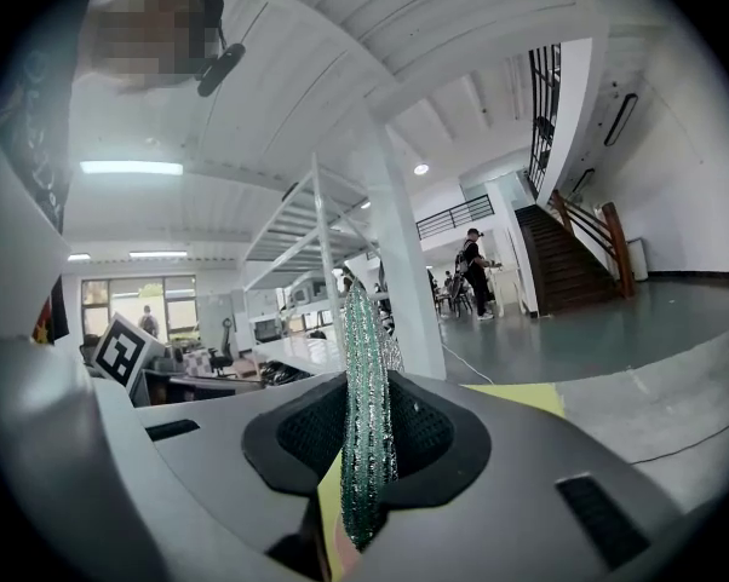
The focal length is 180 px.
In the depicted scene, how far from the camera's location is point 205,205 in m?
2.245

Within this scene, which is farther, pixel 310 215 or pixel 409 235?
pixel 310 215

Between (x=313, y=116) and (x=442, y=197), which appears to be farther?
(x=442, y=197)

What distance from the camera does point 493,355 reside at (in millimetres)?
1478

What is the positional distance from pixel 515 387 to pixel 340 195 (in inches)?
60.50

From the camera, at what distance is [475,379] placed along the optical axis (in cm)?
120.7

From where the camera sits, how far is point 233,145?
55.15 inches

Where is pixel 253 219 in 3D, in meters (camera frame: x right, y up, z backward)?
(-2.138, 1.354, -3.060)

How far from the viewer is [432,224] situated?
225.74 inches

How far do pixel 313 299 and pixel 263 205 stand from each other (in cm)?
256.3

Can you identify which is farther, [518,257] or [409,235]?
[518,257]

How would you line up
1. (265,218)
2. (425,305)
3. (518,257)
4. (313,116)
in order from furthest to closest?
1. (265,218)
2. (518,257)
3. (313,116)
4. (425,305)

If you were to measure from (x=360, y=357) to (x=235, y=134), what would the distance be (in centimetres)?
241.5

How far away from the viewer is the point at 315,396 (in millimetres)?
73

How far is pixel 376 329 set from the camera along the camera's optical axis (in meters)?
0.104

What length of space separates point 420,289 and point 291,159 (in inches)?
85.43

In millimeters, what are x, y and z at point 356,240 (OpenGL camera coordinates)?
(-56, 361, -1261)

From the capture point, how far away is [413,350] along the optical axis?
1.145m

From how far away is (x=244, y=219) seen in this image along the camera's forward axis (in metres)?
2.969

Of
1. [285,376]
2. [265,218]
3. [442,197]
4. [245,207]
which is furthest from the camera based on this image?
[442,197]

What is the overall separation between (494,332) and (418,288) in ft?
5.677

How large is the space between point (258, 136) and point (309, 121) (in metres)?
0.565

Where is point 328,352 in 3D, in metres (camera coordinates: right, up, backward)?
(-0.292, -0.507, -1.445)
